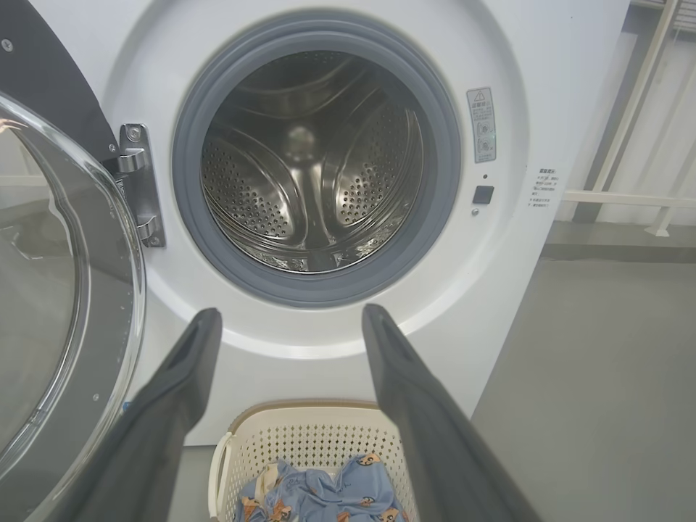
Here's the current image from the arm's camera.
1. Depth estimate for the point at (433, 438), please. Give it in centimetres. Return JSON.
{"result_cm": 6.9}
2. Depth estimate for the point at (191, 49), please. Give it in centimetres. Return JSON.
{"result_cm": 31.0}
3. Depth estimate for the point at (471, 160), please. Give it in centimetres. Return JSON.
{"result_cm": 42.5}
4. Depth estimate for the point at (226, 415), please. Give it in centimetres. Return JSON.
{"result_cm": 54.1}
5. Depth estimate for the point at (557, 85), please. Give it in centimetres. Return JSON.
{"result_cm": 38.1}
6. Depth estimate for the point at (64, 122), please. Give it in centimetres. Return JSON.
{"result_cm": 23.5}
